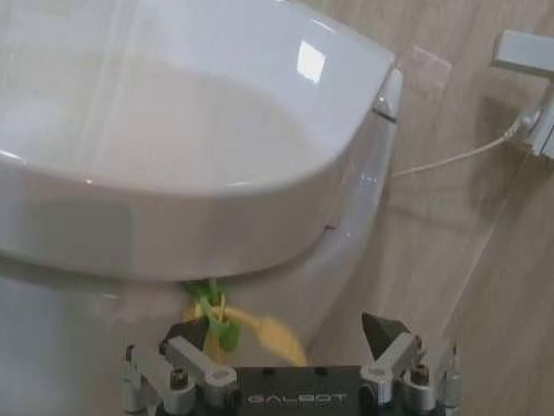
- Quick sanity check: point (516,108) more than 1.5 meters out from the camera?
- No
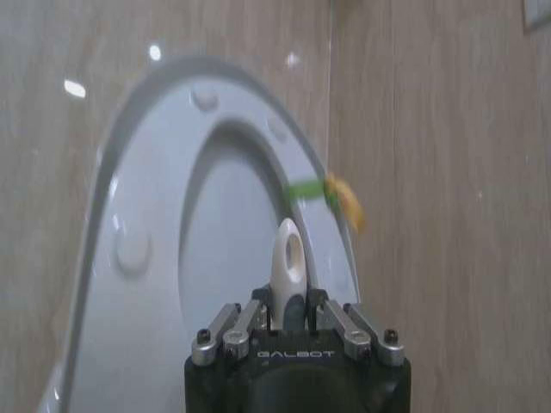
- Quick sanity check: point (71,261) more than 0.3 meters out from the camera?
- Yes
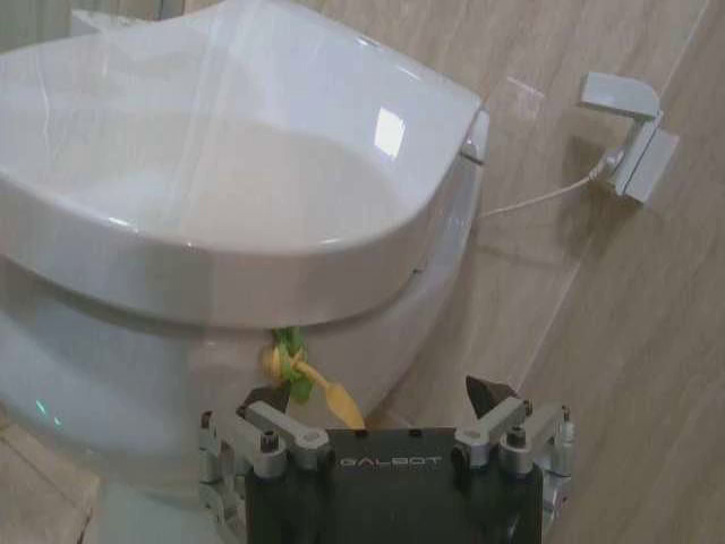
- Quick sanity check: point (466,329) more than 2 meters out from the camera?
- No
